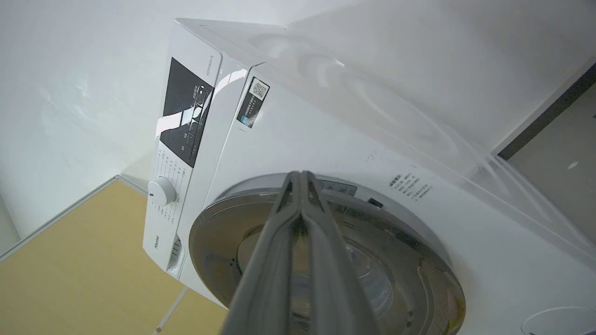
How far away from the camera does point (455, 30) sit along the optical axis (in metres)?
0.602

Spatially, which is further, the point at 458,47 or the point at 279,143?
the point at 458,47

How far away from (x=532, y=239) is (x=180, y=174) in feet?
1.842

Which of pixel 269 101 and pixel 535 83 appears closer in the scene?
pixel 269 101

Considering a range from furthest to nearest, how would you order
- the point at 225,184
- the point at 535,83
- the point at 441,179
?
the point at 535,83 > the point at 225,184 > the point at 441,179

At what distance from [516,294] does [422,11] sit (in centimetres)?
67.7

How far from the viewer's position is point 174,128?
1.228 feet

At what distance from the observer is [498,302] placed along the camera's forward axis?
1.219 ft

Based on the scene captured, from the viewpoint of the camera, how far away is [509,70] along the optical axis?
2.007ft

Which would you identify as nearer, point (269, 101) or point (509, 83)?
point (269, 101)

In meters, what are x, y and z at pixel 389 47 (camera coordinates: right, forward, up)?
(0.272, 0.660, 0.344)

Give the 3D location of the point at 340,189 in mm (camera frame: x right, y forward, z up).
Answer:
(63, 328, -34)

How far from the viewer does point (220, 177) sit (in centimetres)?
39.1

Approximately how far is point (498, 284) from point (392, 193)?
251mm

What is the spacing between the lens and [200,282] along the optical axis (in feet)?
1.897

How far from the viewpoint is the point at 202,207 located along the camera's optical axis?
0.446 meters

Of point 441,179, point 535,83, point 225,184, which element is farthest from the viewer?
point 535,83

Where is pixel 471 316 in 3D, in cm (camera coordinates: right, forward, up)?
(32.3, 40.2, -27.8)

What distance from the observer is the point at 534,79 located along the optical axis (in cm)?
60.7

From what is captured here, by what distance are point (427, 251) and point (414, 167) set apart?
0.106m

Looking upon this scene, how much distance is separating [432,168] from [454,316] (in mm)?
241

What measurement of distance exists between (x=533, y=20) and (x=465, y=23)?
0.534 ft

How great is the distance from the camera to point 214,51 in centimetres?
28.7
